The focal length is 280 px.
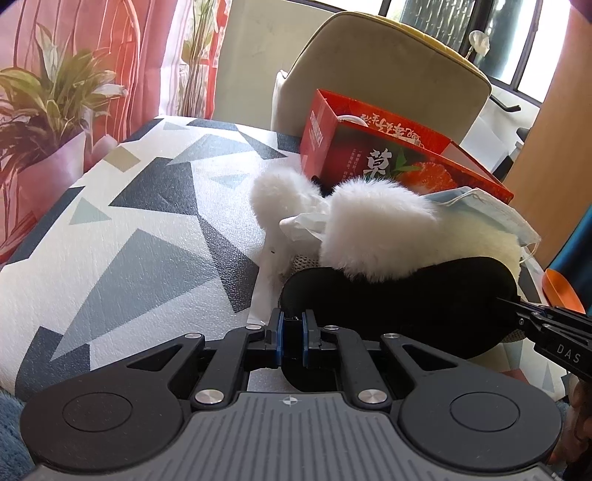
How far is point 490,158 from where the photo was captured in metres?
1.169

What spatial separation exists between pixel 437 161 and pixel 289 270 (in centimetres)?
23.4

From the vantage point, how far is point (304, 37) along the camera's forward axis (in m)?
1.315

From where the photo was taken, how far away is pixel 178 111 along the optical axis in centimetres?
63.6

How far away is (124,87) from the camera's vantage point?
1.145 ft

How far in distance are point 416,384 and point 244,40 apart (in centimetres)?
180.3

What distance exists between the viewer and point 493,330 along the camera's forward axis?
0.188 m

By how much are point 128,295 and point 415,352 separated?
0.219 m

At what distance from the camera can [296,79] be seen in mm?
526

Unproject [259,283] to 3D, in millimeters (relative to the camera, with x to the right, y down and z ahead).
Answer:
(-28, 30, 239)

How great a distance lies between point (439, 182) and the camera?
0.320 meters

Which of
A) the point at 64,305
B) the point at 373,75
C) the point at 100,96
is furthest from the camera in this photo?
the point at 373,75

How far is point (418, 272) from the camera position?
190 mm

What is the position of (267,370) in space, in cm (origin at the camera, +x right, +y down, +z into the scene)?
(-1.8, 8.9, 19.1)

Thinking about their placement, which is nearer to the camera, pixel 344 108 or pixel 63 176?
pixel 63 176

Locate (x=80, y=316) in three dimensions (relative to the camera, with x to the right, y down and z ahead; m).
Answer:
(-0.174, 0.055, 0.175)

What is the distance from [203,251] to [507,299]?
0.293 meters

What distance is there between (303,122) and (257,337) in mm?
596

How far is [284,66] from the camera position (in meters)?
1.448

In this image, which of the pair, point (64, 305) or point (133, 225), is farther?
point (133, 225)

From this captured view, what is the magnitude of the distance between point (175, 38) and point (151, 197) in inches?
17.01

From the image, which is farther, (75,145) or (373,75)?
(373,75)

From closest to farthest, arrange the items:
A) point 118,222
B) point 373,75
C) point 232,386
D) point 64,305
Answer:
point 232,386 < point 64,305 < point 118,222 < point 373,75
